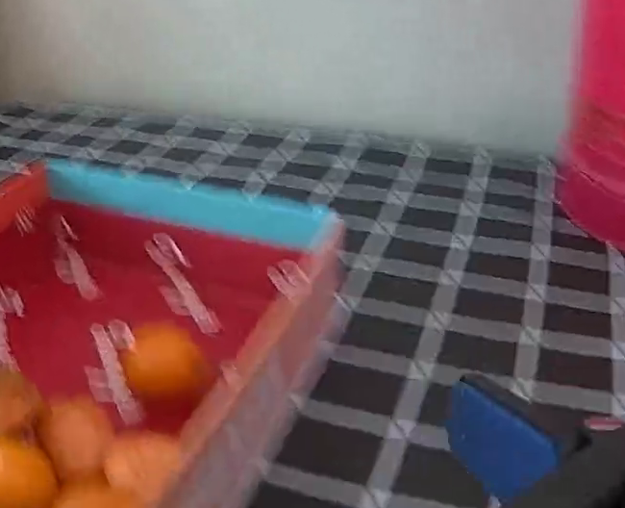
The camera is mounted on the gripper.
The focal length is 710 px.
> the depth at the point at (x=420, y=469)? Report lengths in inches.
Looks like 10.2 inches.
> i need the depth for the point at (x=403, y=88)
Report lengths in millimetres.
529 millimetres.
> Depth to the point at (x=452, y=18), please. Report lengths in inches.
Roughly 19.4 inches from the viewpoint.
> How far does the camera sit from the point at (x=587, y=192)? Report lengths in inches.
The depth is 15.9 inches.
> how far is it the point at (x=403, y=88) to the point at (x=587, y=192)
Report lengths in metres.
Straight line: 0.181 metres.
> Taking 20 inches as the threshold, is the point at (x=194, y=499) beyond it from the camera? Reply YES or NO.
NO
